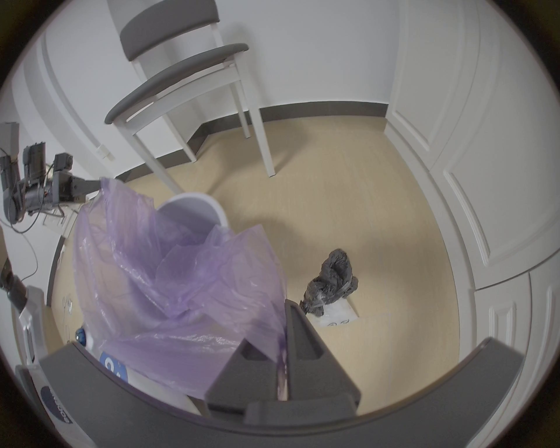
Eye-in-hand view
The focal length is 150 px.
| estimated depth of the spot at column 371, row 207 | 44.4 cm. |
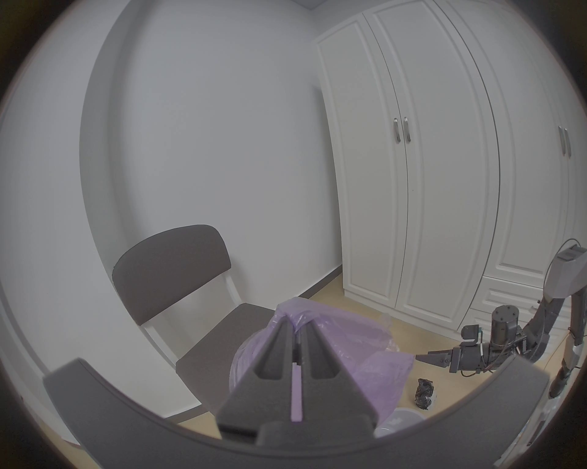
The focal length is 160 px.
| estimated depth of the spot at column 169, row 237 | 40.2 cm. |
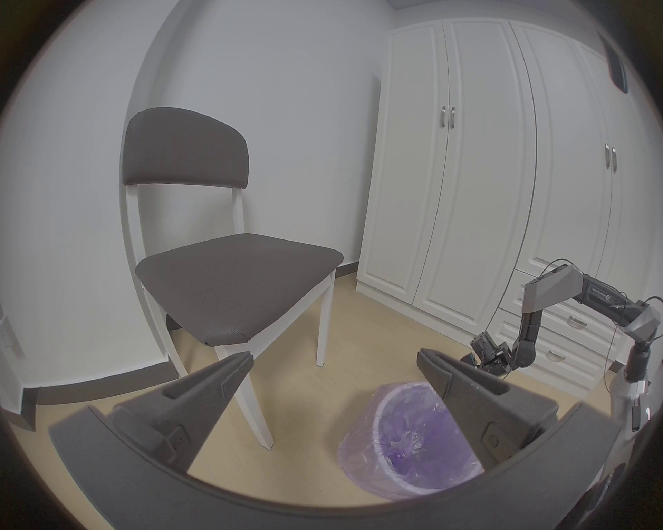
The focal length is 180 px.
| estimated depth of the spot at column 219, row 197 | 63.5 cm. |
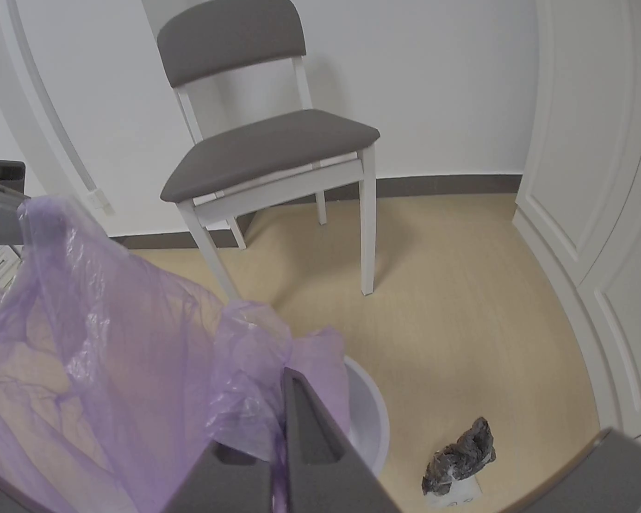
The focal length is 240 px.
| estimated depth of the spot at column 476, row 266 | 69.2 cm. |
